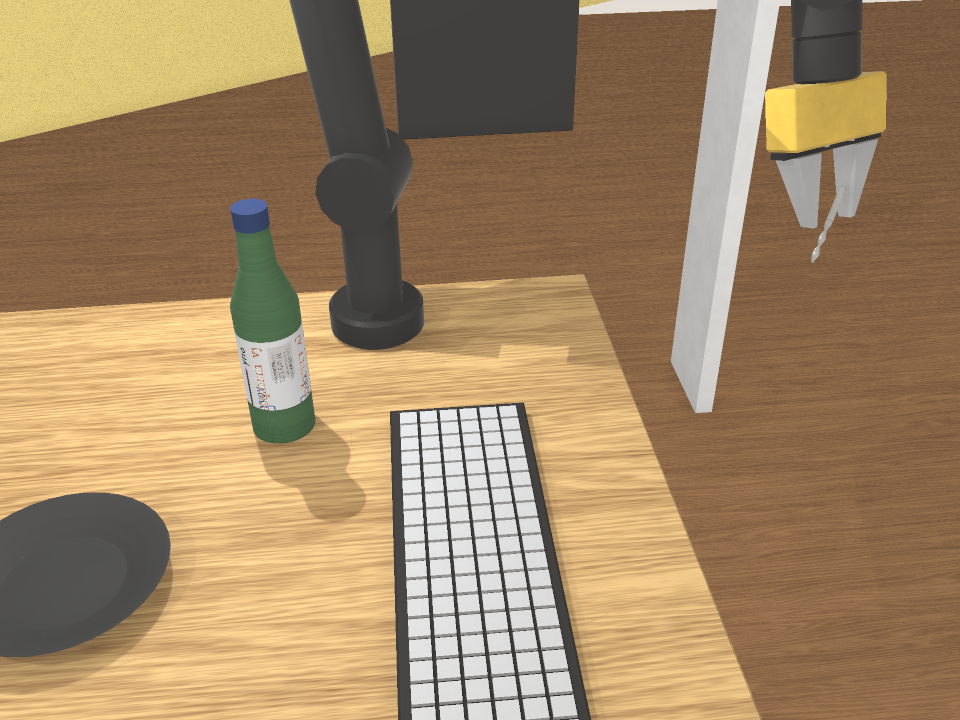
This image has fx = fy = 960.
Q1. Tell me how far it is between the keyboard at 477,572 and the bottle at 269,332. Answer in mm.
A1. 274

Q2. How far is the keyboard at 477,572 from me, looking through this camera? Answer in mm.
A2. 755

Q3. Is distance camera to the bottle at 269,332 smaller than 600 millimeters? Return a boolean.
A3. false

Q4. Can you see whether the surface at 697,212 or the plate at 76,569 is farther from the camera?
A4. surface at 697,212

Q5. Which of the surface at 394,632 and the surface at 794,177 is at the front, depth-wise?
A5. surface at 394,632

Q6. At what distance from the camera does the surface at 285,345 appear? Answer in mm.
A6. 849

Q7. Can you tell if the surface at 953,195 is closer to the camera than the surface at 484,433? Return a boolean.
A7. false

